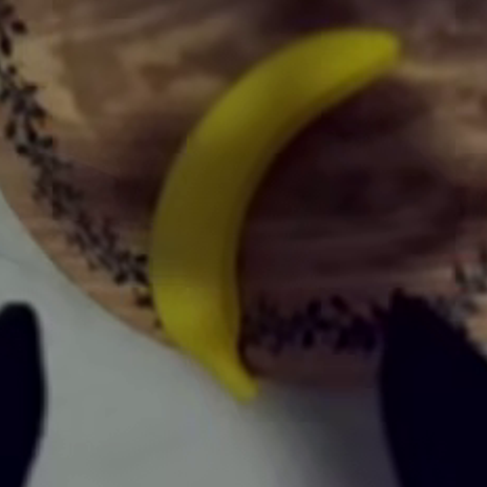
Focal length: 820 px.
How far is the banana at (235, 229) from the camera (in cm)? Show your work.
Real size ≈ 12.4 cm
Edges: (184, 350), (318, 34)
Apparent size = √((318 - 184)² + (350 - 34)²) = 343 px
Distance from the camera = focal length × real size / apparent size = 820 × 12.4 / 343 = 29.6 cm
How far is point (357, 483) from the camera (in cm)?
31.5
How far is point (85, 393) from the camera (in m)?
0.34
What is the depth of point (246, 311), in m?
0.31
